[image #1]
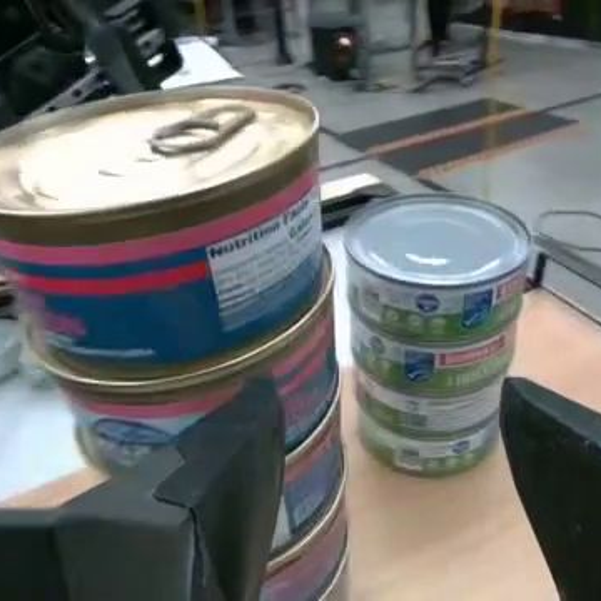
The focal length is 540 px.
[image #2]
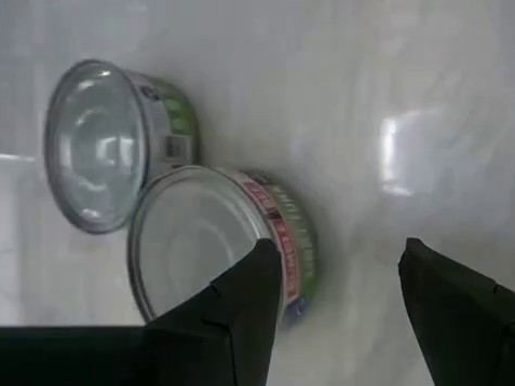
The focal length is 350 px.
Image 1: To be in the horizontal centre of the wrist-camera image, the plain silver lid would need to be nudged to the left.
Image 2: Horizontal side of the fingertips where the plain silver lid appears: left
